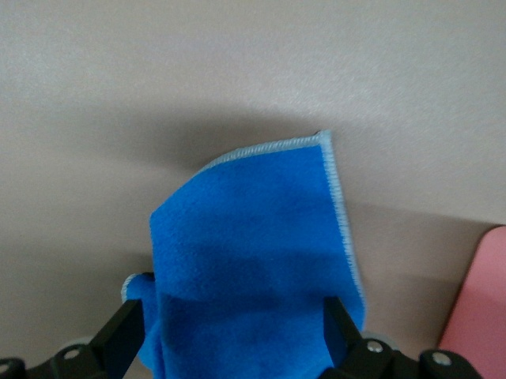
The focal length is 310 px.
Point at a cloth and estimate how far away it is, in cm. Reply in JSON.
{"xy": [251, 240], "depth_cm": 16.5}
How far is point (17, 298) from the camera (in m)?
0.227
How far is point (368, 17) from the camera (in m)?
0.161
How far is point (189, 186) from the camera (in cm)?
16.7
